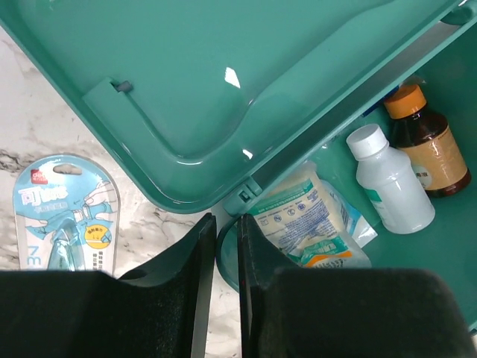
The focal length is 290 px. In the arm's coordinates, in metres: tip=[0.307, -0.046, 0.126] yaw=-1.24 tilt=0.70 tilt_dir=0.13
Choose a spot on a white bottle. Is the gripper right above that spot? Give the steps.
White bottle: at (398, 197)
Spot straight below the gripper: (227, 219)
Error right in the picture ≈ 0.151 m
Error up in the picture ≈ -0.011 m (as if seen from straight overhead; perspective puts the point's pixel above the landing spot)
Picture right, in the arm's axes = (cos(yaw), sin(yaw)) = (cos(-1.24), sin(-1.24)) = (0.325, -0.946)
Picture up, in the arm's axes = (-sin(yaw), cos(yaw)) = (0.946, 0.325)
Move = error right * picture right + error up * picture up = 0.151 * (0.325, -0.946) + (-0.011) * (0.946, 0.325) = (0.039, -0.146) m
Target = tip + move = (0.307, -0.046) + (0.039, -0.146) = (0.346, -0.192) m
Length of the move = sqrt(0.039^2 + (-0.146)^2) = 0.151 m
Lined up (within 0.02 m)? 0.151 >= 0.02, so no
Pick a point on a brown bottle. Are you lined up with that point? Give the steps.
Brown bottle: at (421, 134)
Spot straight below the gripper: (227, 219)
Error right in the picture ≈ 0.171 m
Error up in the picture ≈ 0.041 m
Picture right, in the arm's axes = (cos(yaw), sin(yaw)) = (cos(-1.24), sin(-1.24)) = (0.325, -0.946)
Picture up, in the arm's axes = (-sin(yaw), cos(yaw)) = (0.946, 0.325)
Move = error right * picture right + error up * picture up = 0.171 * (0.325, -0.946) + 0.041 * (0.946, 0.325) = (0.094, -0.148) m
Target = tip + move = (0.307, -0.046) + (0.094, -0.148) = (0.401, -0.194) m
Length of the move = sqrt(0.094^2 + (-0.148)^2) = 0.175 m
Lined up (within 0.02 m)? 0.175 >= 0.02, so no
